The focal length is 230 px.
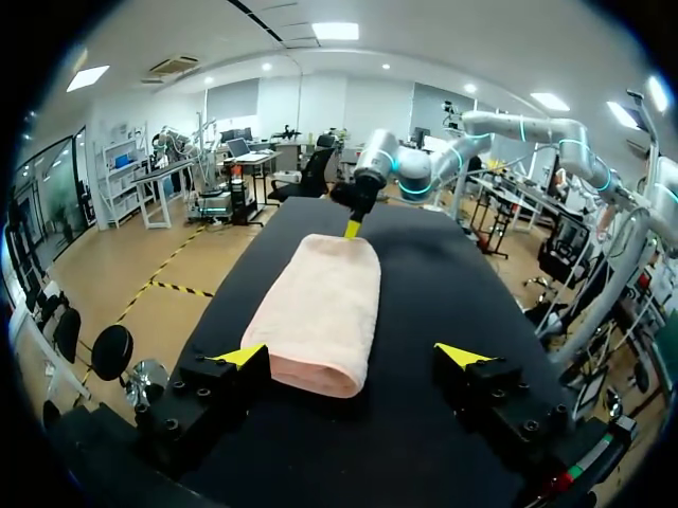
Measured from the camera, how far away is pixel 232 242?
1944 mm

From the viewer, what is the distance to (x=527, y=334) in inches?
13.95

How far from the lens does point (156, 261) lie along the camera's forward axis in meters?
1.546

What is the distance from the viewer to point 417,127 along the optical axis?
387.6cm

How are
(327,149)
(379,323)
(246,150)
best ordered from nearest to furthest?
(379,323), (327,149), (246,150)

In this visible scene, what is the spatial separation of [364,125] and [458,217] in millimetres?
2615

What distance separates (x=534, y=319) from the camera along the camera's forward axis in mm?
930

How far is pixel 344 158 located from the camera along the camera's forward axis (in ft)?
6.127

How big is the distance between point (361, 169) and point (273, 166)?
383.7 cm

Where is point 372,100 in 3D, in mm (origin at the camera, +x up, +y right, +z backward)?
(3217, 470, -3558)

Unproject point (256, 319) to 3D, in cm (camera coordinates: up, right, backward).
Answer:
(-9.1, -14.8, -33.5)

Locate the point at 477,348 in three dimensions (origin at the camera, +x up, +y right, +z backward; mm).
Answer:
(-153, 230, -333)

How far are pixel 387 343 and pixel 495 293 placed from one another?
1.077 ft

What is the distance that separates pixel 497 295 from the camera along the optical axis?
1.506 feet

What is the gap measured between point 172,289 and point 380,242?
1632mm

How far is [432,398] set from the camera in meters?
0.259

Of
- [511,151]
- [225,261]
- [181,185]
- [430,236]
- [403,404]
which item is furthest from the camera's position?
[511,151]

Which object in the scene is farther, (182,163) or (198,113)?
(182,163)

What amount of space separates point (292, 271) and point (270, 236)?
206 millimetres

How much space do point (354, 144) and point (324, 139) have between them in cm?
172.2

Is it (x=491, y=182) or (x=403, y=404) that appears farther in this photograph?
(x=491, y=182)

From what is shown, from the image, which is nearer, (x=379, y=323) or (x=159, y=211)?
(x=379, y=323)

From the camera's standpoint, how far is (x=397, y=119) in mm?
3781
